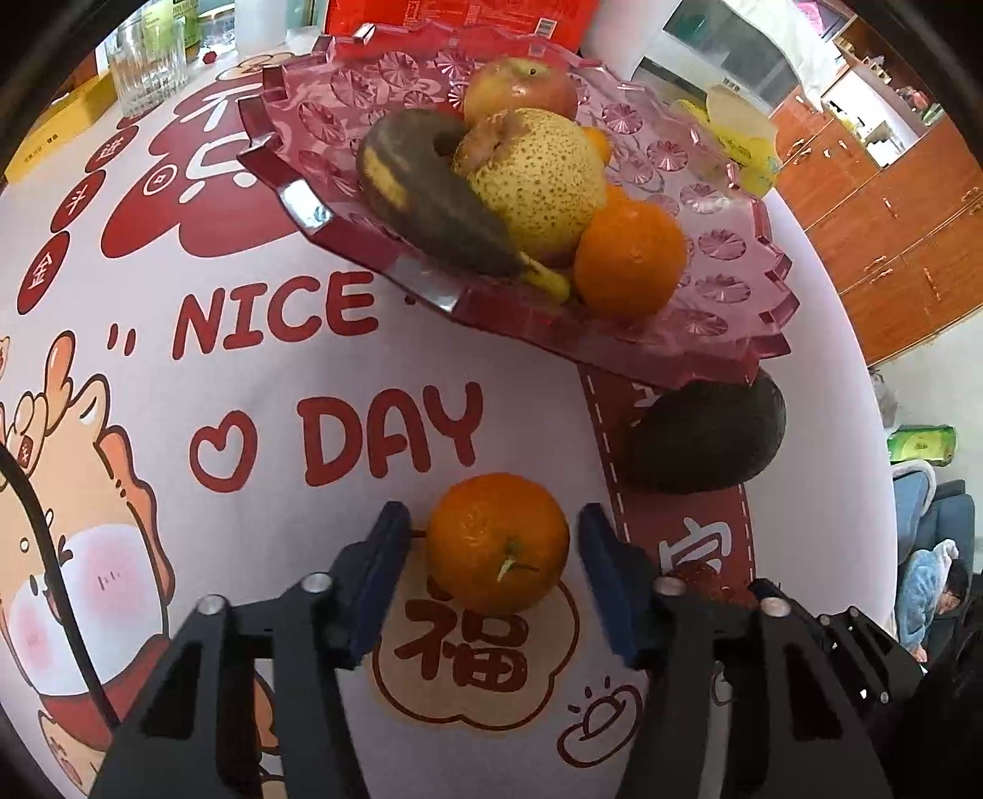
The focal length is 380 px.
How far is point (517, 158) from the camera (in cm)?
10.9
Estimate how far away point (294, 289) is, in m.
0.137
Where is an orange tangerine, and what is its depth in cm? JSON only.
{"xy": [497, 541], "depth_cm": 9.7}
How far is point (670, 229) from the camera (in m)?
0.106
